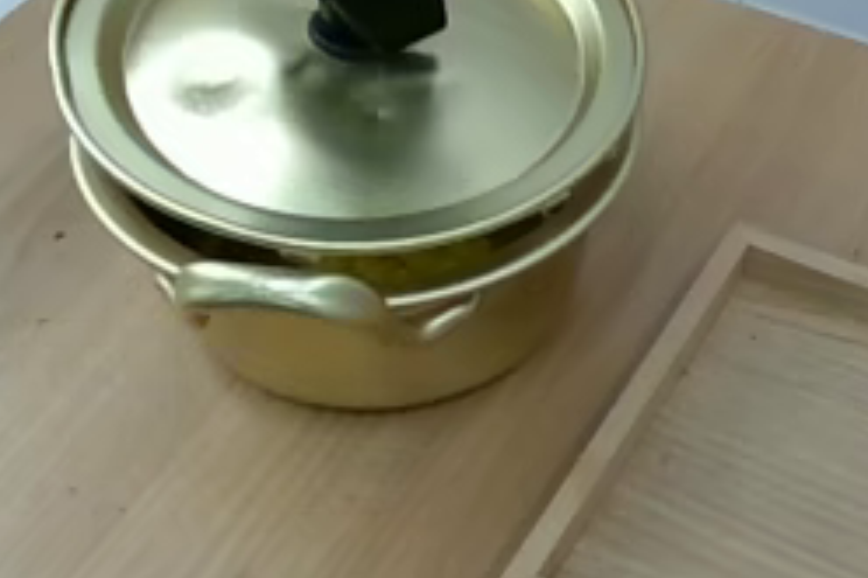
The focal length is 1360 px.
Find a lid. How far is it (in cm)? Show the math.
Position in the image: (197, 92)
Endpoints: (56, 91), (637, 35)
Span in the image = sqrt((637 - 56)^2 + (91 - 35)^2) = 584 px
Real span: about 16.4 cm
Depth = focal length * real span / span in the image = 1360 * 16.4 / 584 = 38.2 cm
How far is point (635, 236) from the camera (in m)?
0.47
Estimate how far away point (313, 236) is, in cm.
34.8
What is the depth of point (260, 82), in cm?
37.6
